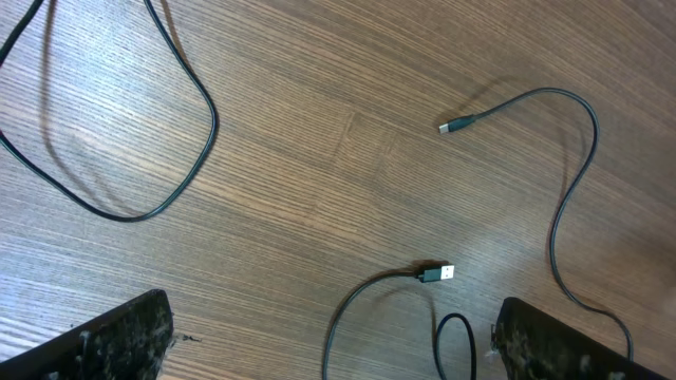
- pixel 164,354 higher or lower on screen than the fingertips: lower
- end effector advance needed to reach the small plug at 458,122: 19.9 cm
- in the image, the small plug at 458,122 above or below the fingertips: above
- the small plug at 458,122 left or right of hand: right
